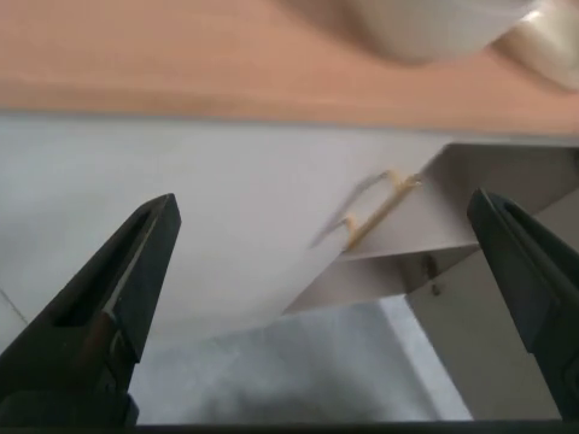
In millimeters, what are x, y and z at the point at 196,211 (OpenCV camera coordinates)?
(-72, -4, 302)

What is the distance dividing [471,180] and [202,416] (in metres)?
0.75

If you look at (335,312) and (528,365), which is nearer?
(528,365)

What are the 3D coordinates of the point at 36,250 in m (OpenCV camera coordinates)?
(-0.187, 0.024, 0.289)

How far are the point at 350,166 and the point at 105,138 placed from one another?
0.595 feet

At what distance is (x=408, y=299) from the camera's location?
38.77 inches

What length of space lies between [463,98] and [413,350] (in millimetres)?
932

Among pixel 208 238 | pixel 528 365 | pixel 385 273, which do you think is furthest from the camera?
pixel 385 273

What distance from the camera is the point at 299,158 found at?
0.913ft

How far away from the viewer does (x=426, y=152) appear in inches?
13.30

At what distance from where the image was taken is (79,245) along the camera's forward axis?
299 mm

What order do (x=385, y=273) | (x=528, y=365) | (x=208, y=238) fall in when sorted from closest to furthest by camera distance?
(x=208, y=238)
(x=528, y=365)
(x=385, y=273)

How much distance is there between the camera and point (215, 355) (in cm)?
87.2

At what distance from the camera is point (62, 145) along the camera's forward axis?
202 mm

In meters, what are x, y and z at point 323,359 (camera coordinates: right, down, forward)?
(0.084, 0.350, 0.953)

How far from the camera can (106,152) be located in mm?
216

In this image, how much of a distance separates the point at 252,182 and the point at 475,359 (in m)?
0.78

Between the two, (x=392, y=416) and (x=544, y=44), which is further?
(x=392, y=416)

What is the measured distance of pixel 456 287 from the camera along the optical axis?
0.85 meters

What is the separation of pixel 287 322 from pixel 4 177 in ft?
2.69

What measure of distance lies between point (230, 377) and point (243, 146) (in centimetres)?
74.1

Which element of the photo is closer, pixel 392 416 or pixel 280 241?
pixel 280 241

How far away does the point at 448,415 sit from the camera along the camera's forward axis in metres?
0.99
